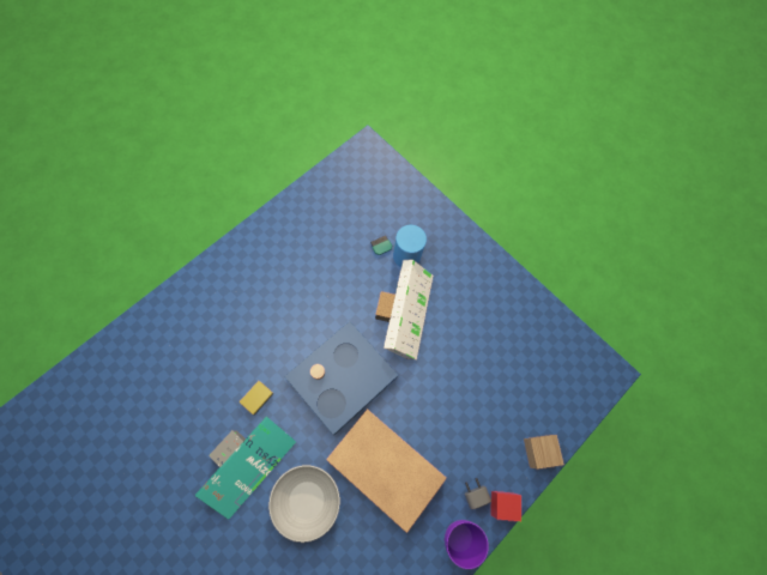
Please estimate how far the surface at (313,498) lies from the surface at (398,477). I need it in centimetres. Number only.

15.0

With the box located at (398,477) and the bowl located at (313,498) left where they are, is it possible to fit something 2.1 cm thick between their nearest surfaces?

no

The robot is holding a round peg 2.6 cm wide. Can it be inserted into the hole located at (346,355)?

yes

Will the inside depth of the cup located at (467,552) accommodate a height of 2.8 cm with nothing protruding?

yes

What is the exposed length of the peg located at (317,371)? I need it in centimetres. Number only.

1.9

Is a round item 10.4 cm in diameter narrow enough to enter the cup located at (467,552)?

no

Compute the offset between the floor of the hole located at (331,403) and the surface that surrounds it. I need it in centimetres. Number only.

0.6

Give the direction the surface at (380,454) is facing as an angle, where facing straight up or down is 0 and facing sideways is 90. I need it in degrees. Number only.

0

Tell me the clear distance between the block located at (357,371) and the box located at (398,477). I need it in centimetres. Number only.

0.8

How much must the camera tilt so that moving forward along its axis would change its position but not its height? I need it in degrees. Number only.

71

